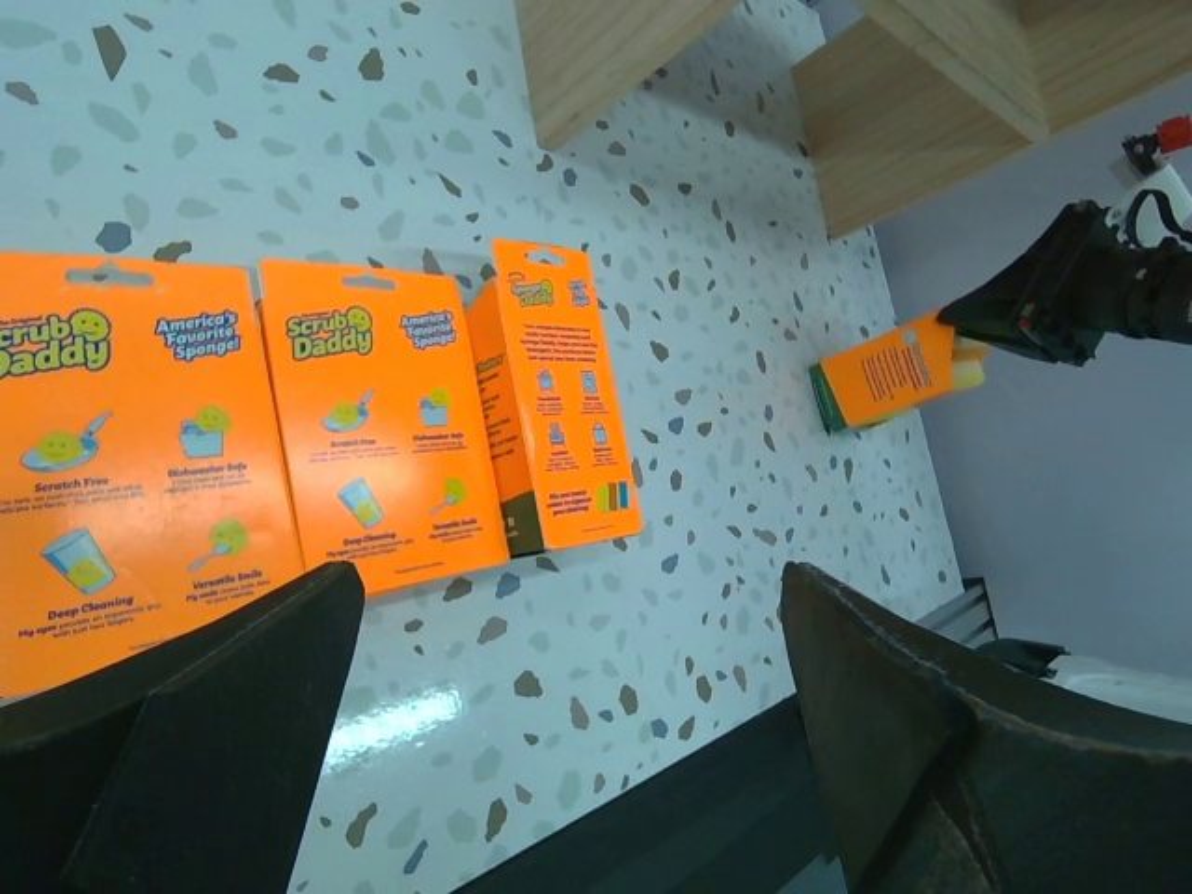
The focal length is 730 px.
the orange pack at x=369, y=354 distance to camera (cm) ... 33.5
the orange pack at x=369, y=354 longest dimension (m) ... 0.149
